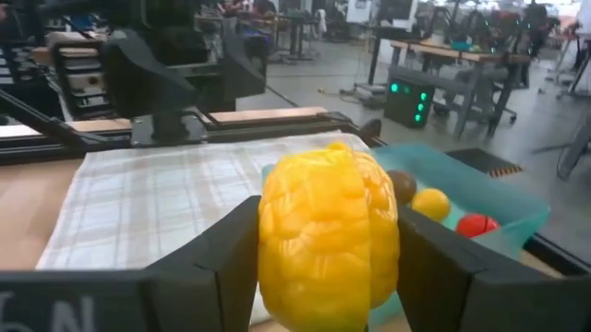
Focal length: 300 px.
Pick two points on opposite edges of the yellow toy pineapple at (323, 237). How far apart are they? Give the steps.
Physical size ≈ 4.0 cm
Opposite edges: (259, 237), (398, 237)
Size in pixels = 398 − 259 = 139 px
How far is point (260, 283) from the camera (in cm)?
8.7
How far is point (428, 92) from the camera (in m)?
3.312
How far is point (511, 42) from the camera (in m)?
3.121
